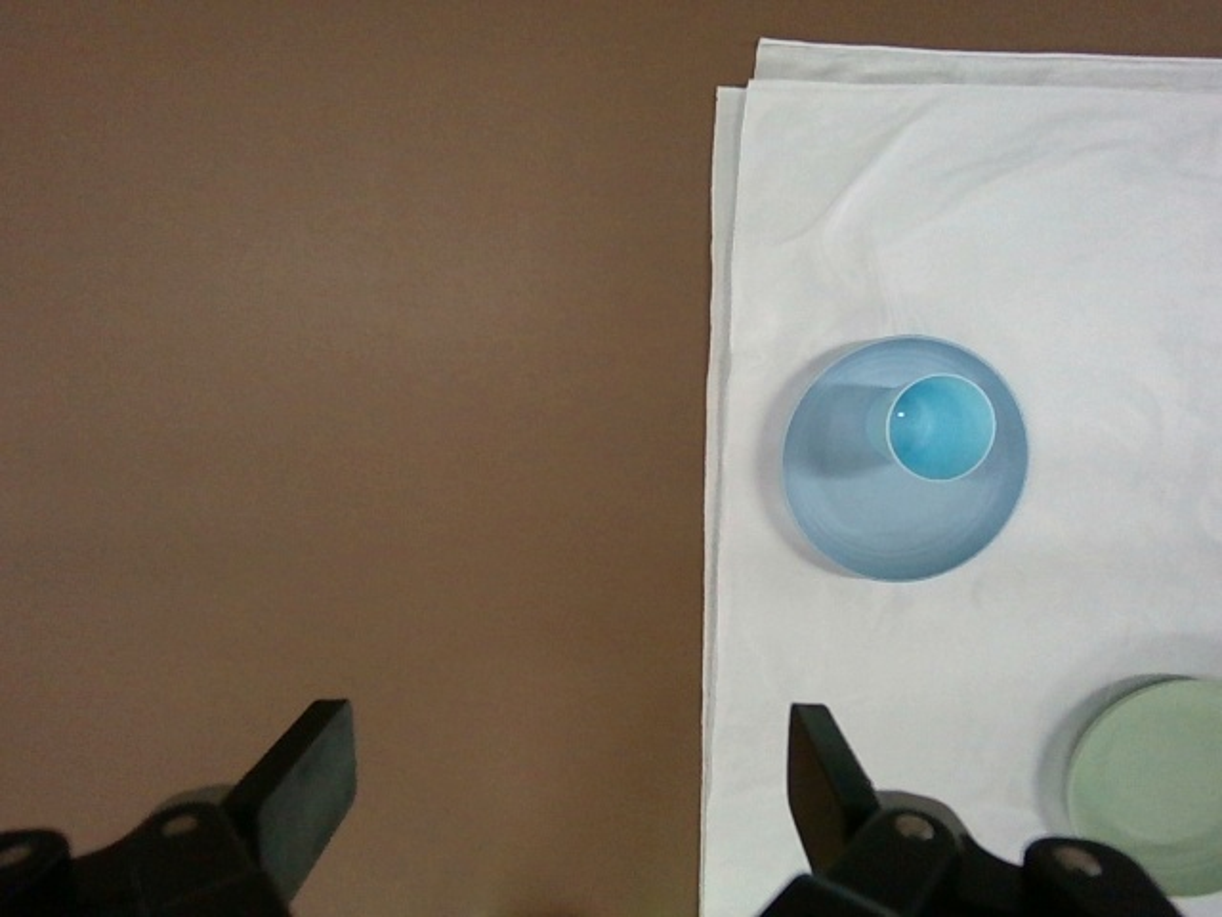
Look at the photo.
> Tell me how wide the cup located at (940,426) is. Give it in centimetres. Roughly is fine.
The width across the cup located at (940,426) works out to 10 cm.
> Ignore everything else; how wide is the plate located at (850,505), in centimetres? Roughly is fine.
The span of the plate located at (850,505) from edge to edge is 20 cm.
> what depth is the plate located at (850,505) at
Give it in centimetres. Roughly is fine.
In camera coordinates, the plate located at (850,505) has a depth of 61 cm.
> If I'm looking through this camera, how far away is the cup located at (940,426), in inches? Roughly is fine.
In camera coordinates, the cup located at (940,426) has a depth of 23 in.
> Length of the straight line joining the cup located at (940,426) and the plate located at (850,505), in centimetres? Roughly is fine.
The distance from the cup located at (940,426) to the plate located at (850,505) is 9 cm.
